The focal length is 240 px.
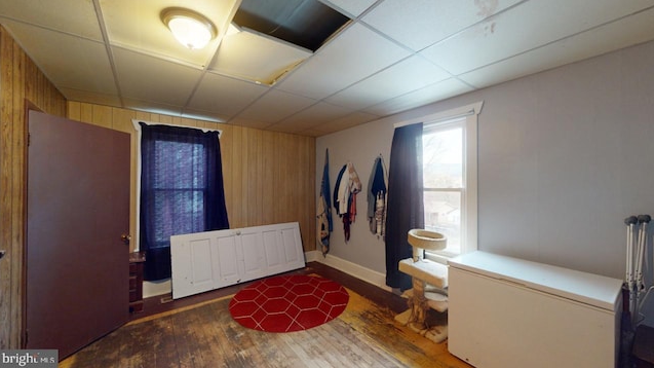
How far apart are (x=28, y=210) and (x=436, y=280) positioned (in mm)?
3279

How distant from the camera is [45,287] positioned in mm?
1836

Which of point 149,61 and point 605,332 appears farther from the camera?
point 149,61

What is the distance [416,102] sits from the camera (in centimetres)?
268

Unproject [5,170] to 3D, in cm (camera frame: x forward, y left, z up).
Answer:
(154, 208, 9)

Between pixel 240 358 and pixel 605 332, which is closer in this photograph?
pixel 605 332

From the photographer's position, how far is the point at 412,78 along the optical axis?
209 cm

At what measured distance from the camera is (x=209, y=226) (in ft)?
11.3

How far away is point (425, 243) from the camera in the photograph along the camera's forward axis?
229 centimetres

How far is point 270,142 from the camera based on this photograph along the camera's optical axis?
4076 mm

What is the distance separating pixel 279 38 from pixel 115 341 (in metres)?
2.94

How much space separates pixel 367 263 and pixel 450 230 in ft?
4.46

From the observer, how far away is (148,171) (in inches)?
118

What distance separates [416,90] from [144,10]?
2.16 meters

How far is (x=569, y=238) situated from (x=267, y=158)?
3.72m

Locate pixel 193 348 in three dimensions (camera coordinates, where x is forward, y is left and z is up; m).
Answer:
(2.06, 1.15, -1.42)

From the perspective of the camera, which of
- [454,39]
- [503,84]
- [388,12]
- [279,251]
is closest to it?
[388,12]

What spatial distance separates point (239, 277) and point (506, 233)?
3.28m

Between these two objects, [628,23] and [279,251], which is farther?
[279,251]

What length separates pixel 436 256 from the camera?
2.69 metres

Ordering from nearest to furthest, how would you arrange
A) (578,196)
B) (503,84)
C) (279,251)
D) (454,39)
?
1. (454,39)
2. (578,196)
3. (503,84)
4. (279,251)

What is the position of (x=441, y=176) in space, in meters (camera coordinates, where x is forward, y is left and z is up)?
(2.73, -1.31, 0.09)

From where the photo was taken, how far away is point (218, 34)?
1514mm
